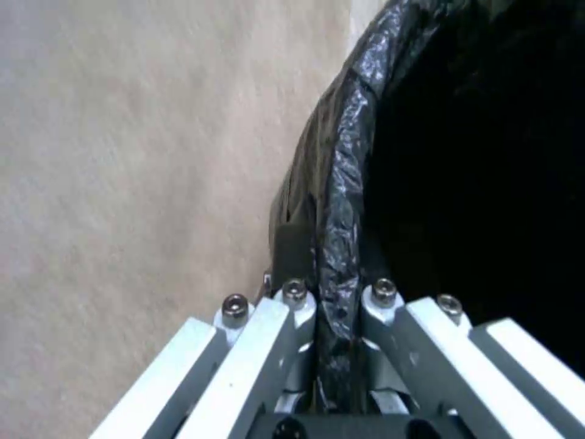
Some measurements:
lens-to-black bag liner at <341, 200> distance	10.0 centimeters
distance the spot at pixel <3, 352> to the black bag liner at <341, 200>	35.6 centimeters
the spot at pixel <32, 66> distance from lens	33.3 centimeters
camera depth of the spot at pixel <158, 82>	36.3 centimeters
the spot at pixel <3, 352> camera depth	27.9 centimeters
the spot at pixel <19, 86> depth (from camera)	32.7 centimeters
the spot at pixel <214, 149> distance from lens	36.2 centimeters
estimated 3D distance, the spot at pixel <19, 86> to the spot at pixel <214, 149>	21.8 centimeters
